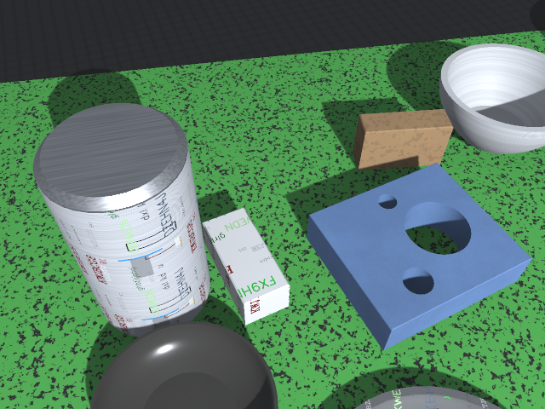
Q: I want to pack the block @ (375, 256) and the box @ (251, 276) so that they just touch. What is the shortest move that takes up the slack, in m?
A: 0.03
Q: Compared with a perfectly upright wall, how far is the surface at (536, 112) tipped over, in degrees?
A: 38
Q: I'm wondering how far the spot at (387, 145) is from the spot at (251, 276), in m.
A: 0.14
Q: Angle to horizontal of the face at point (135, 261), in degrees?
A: 90
